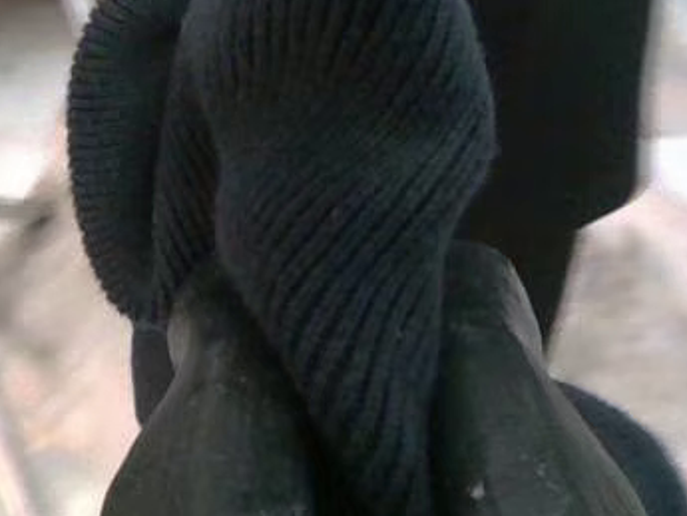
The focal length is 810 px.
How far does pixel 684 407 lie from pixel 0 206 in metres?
0.705

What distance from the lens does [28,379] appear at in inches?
32.78

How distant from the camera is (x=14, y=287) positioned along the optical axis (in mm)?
903

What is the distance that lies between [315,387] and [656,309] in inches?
33.95

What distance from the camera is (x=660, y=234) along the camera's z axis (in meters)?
0.911

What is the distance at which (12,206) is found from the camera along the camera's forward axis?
2.728 ft

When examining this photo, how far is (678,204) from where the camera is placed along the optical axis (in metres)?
0.933

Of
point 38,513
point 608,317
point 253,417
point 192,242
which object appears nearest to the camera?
point 253,417

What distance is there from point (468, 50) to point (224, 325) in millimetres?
31

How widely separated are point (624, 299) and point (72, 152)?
833 mm

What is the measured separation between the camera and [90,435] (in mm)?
794

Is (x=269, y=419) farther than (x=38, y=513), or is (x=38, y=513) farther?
(x=38, y=513)

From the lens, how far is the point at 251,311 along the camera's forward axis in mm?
67

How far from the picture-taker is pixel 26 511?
0.664 m

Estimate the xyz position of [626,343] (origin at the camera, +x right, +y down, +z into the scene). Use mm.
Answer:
(285, 87, 837)

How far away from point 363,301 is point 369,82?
0.018m

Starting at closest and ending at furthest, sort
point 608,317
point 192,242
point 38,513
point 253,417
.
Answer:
point 253,417 < point 192,242 < point 38,513 < point 608,317

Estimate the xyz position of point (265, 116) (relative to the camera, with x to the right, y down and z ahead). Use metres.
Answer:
(-0.007, -0.012, 0.068)

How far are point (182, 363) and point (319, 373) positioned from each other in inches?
0.50

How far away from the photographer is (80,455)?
0.782m

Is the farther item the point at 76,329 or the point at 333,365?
the point at 76,329

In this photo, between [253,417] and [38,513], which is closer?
[253,417]

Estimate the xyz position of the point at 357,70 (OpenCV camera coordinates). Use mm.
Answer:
(1, -15, 66)
